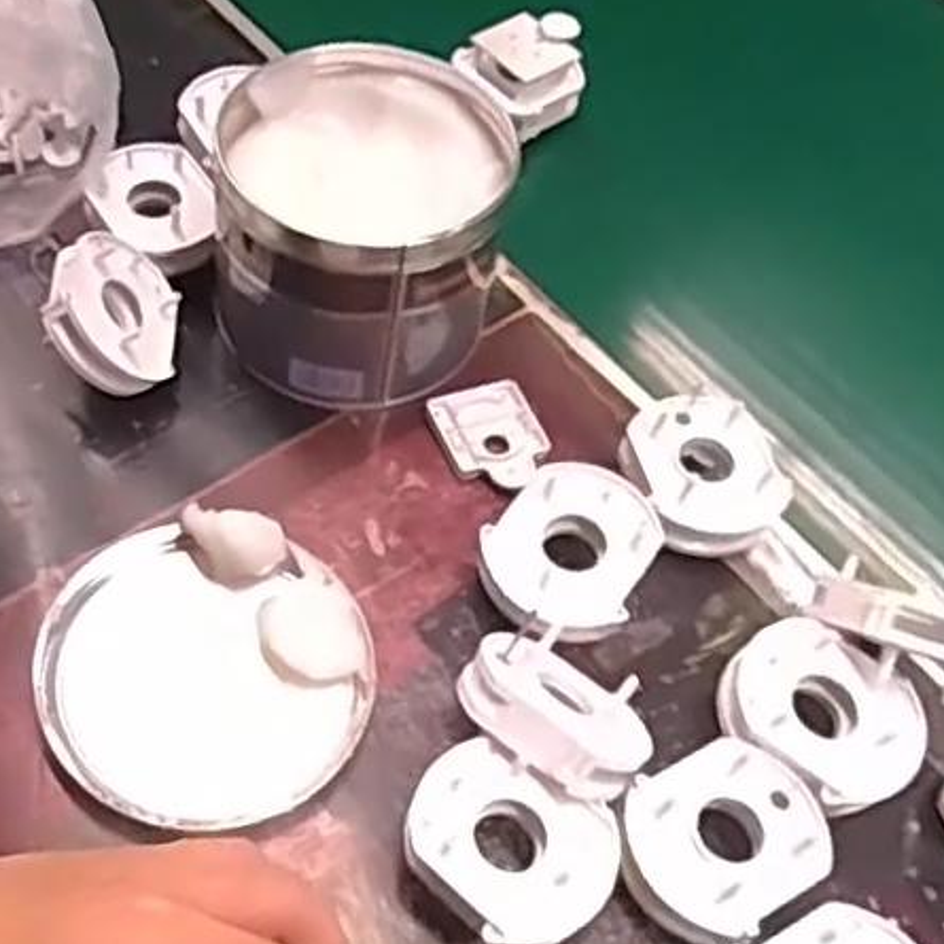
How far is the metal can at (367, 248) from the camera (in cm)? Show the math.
Edges: (365, 42), (365, 409)
True size ~ 16.6 cm
Size in the image = 409 - 42 = 367 px
Focal length ~ 1240 px
Distance = focal length * true size / size in the image = 1240 * 16.6 / 367 = 56.1 cm
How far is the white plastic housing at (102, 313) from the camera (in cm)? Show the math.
Edges: (106, 231), (106, 394)
True size ~ 7.2 cm
Size in the image = 394 - 231 = 163 px
Distance = focal length * true size / size in the image = 1240 * 7.2 / 163 = 54.8 cm
